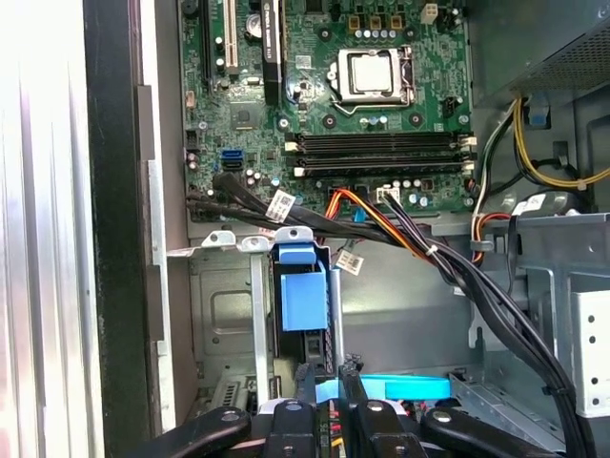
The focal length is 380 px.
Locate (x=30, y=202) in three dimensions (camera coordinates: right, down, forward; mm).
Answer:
(-232, -26, 314)

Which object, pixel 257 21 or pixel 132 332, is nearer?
pixel 132 332

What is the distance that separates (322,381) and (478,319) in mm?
161

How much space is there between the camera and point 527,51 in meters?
0.27

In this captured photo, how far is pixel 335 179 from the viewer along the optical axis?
1.031 ft

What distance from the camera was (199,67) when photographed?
1.018ft

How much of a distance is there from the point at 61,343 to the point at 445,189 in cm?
35.4

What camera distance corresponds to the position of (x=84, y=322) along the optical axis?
0.32 m

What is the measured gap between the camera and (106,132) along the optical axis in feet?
0.49

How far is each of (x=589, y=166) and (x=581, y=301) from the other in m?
0.22

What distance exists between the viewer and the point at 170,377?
0.16 meters

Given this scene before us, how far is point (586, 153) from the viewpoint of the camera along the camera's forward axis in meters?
0.34

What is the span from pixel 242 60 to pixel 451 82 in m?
0.18

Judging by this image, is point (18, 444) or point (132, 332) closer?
point (132, 332)

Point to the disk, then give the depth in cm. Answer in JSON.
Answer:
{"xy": [303, 301], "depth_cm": 17.4}

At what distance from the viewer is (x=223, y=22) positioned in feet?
1.01

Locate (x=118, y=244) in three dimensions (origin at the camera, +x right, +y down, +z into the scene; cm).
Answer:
(-7.5, 0.5, 15.1)

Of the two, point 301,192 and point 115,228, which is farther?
point 301,192
